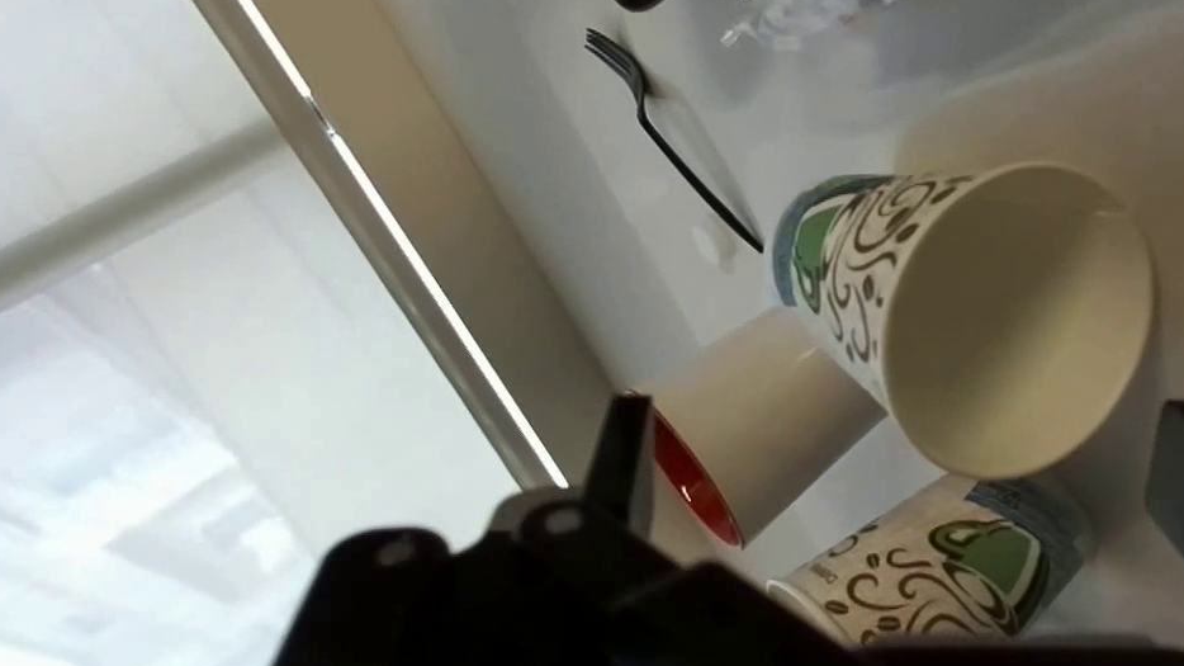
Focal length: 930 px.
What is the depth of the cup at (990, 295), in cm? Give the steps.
Actual size ≈ 9.8 cm
Endpoints: (881, 176), (1105, 420)
Size in pixels = √((1105 - 881)² + (420 - 176)²) = 331 px
Depth = focal length × actual size / size in pixels = 930 × 9.8 / 331 = 27.5 cm
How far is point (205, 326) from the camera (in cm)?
101.5
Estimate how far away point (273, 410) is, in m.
1.053
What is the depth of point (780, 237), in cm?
32.9
